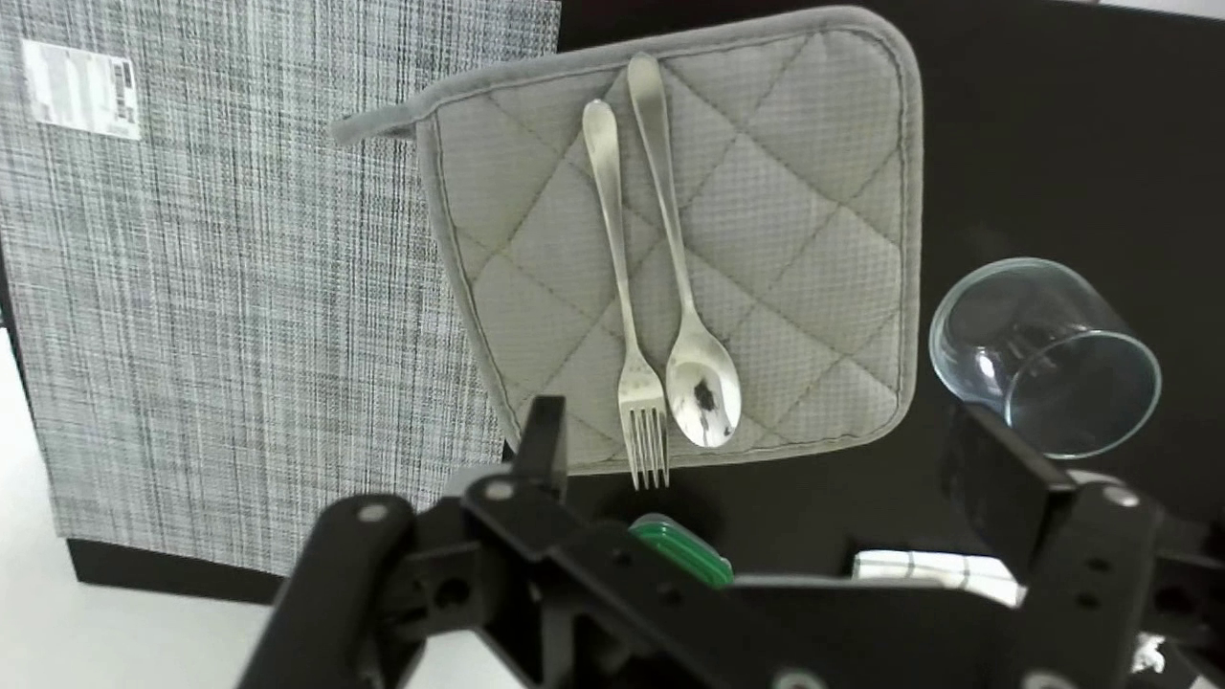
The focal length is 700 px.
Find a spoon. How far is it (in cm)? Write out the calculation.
Location: (700, 374)
Endpoints: (636, 55), (714, 446)
Size in pixels = √((714 − 636)² + (446 − 55)²) = 399 px
True size ≈ 16.9 cm
Depth = focal length × true size / size in pixels = 700 × 16.9 / 399 = 29.6 cm
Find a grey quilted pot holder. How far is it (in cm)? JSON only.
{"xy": [792, 84], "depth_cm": 27.5}
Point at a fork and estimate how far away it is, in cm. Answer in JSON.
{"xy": [639, 388], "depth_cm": 33.5}
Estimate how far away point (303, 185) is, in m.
0.42
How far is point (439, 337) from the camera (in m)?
0.46
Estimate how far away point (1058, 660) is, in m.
0.07
